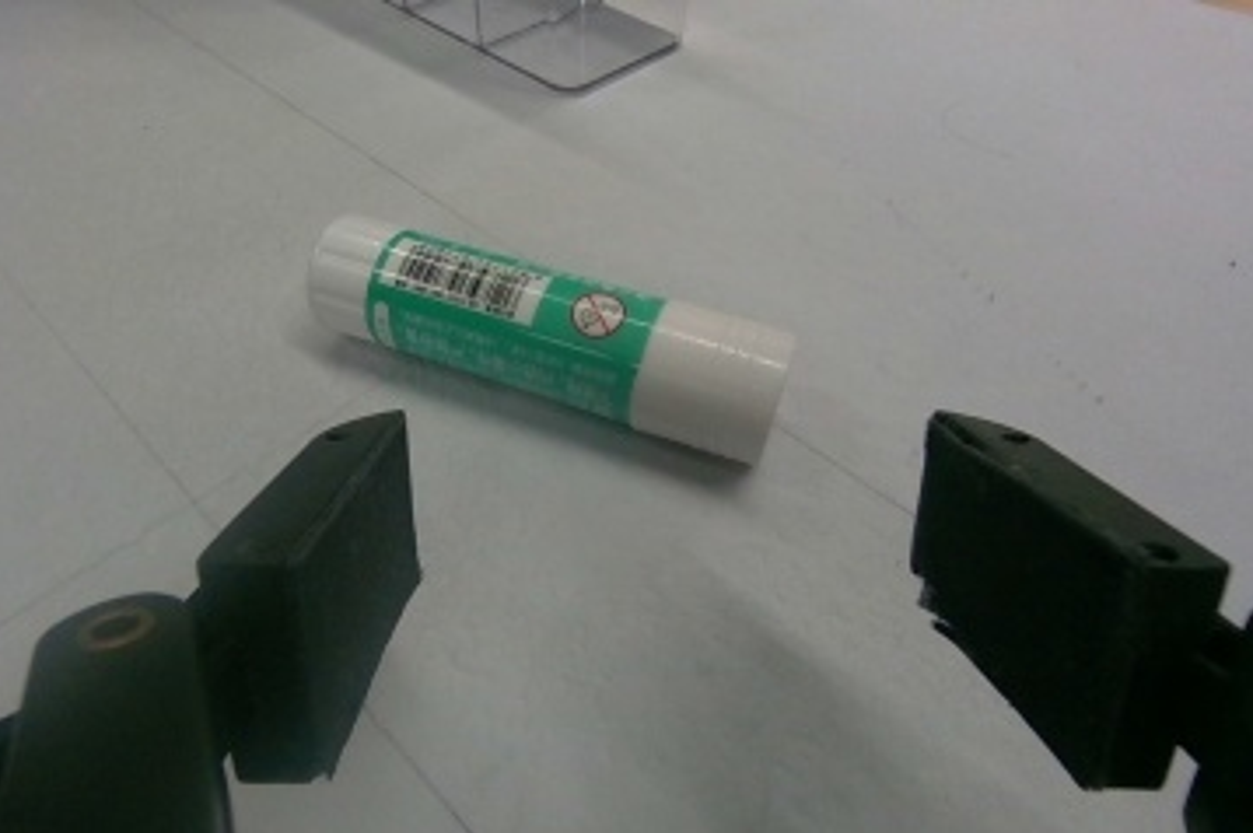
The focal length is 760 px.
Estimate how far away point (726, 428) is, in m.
0.139
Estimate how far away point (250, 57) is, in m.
0.254
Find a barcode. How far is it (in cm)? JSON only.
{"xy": [442, 271], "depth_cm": 14.9}
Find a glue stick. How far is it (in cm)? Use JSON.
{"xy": [645, 358], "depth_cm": 13.9}
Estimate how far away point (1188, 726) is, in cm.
6.7
